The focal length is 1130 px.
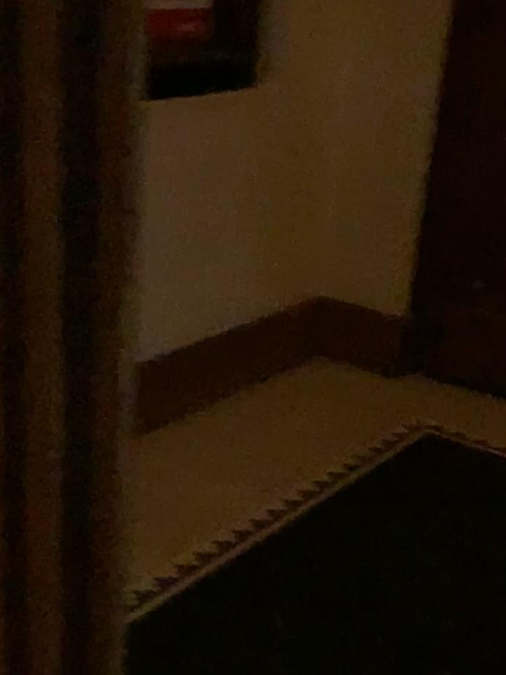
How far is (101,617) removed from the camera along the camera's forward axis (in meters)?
0.60

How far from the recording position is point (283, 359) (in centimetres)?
403

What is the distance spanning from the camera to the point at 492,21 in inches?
146

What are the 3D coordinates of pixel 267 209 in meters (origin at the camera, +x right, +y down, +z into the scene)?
(0.05, -0.42, 3.80)

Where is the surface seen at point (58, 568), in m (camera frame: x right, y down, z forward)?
(-0.10, 0.12, 0.58)

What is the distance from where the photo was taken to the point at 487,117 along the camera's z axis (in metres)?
3.78

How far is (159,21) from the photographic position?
10.6ft

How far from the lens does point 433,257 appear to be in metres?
3.99

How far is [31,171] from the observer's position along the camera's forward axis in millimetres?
511

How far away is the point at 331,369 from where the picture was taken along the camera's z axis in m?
4.05

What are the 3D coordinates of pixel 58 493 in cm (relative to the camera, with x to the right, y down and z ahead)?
(-10, 8, 57)

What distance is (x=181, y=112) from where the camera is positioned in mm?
3312
